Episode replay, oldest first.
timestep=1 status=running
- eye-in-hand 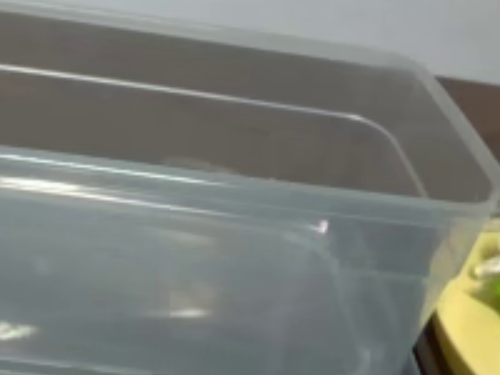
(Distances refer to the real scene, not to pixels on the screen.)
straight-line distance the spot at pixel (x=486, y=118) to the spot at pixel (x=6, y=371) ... 41.2 centimeters
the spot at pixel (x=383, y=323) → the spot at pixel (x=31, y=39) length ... 19.3 centimeters
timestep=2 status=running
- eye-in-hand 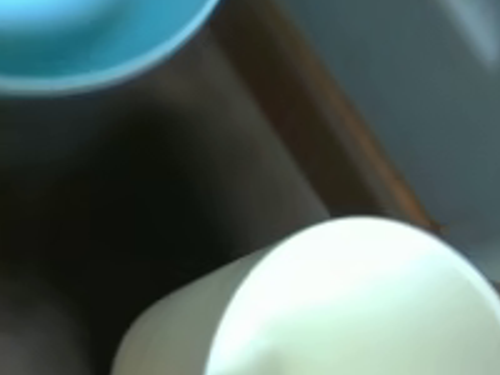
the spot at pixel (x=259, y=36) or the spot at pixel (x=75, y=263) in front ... the spot at pixel (x=75, y=263)
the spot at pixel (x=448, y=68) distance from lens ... 24.3 centimeters
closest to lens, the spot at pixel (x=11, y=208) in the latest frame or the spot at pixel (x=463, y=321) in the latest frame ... the spot at pixel (x=463, y=321) in the latest frame
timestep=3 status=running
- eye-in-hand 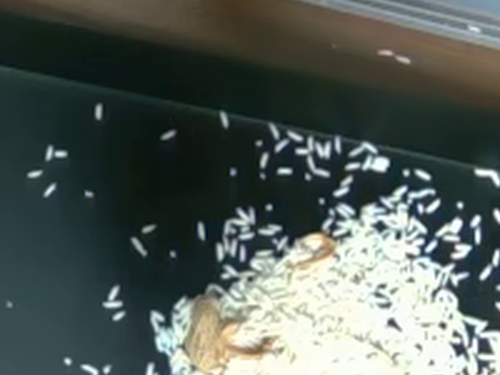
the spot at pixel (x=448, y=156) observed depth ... 34.4 centimeters
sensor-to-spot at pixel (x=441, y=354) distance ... 33.1 centimeters
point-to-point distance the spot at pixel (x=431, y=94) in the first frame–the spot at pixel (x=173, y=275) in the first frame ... 14.3 centimeters
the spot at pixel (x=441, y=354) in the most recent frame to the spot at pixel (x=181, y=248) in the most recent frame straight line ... 10.6 centimeters
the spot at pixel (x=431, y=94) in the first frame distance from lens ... 36.1 centimeters
